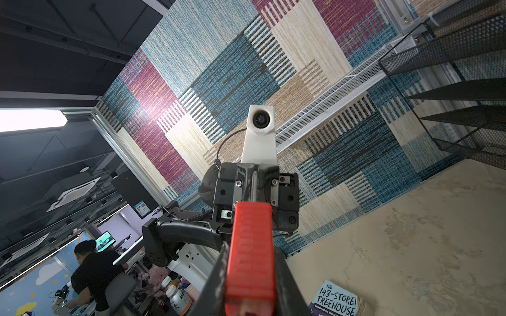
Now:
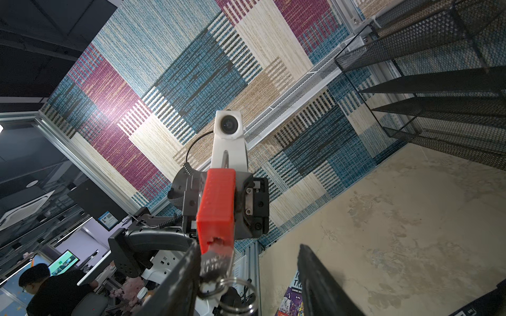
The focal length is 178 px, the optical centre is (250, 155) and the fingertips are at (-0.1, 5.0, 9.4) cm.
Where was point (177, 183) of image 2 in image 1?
[207, 179]
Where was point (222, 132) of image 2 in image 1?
[254, 126]
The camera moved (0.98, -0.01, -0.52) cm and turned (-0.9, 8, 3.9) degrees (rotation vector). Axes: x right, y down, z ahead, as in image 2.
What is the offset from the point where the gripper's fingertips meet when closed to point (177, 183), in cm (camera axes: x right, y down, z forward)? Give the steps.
In image 1: (207, 179)
Lens distortion: small
Without the rotation = (207, 179) rotated by (0.9, -8, -3.9) degrees = (181, 181)
Shift in x = 181 - 177 = 4 px, too small to triangulate
Depth by eye ≈ 28.4 cm
Right of the camera ≈ -11.6 cm
Down from the camera ≈ 4.1 cm
From the fingertips = (right, down, depth) - fingertips = (-11.6, 4.1, 28.4) - (-0.1, 5.0, 9.4) = (-11.5, -0.9, 19.0) cm
Is that point where the fingertips would close? no
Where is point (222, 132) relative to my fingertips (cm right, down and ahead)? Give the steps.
In image 1: (254, 126)
Lens distortion: small
Without the rotation = (254, 126) rotated by (0.9, -8, -3.9) degrees = (227, 124)
Shift in y = 124 - 132 = -8 px, too small to triangulate
Depth by eye ≈ 21.9 cm
Right of the camera = (x - centre x) · depth / focal length = (222 - 250) · 21.9 / 178 = -3.4 cm
Down from the camera = (y - centre y) · depth / focal length = (132 - 155) · 21.9 / 178 = -2.8 cm
From the fingertips = (right, down, depth) - fingertips = (-3.4, -2.8, 21.9) - (-0.1, 5.0, 9.4) = (-3.3, -7.8, 12.5) cm
Is that point where the fingertips would close? no
